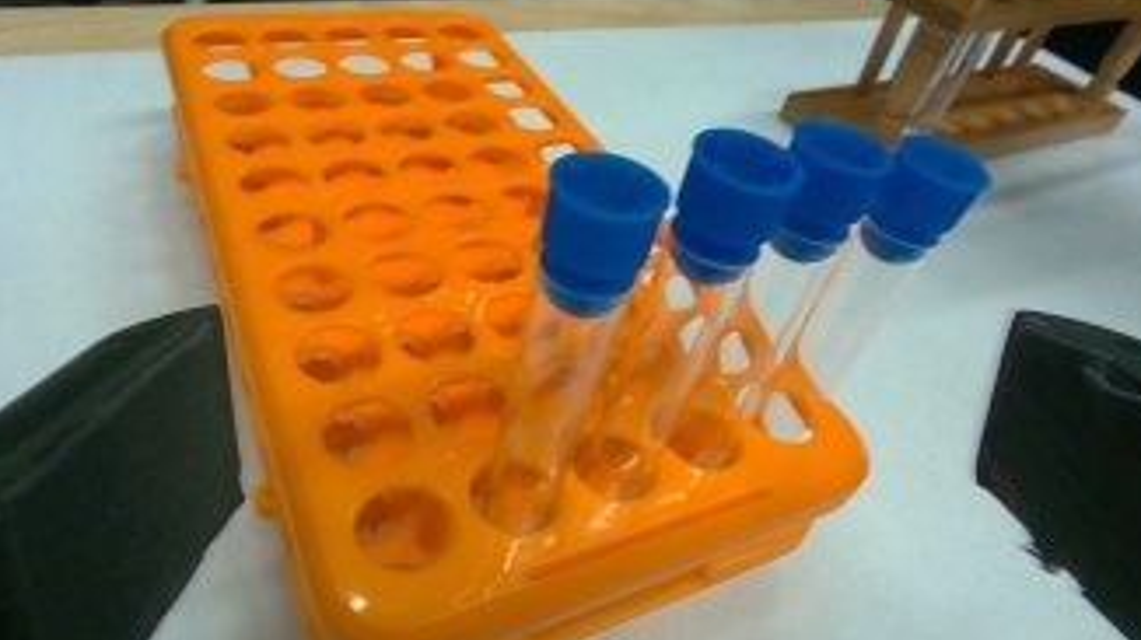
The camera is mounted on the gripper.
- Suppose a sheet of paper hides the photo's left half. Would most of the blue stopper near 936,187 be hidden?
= no
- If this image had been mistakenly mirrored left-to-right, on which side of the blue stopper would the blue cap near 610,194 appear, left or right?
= right
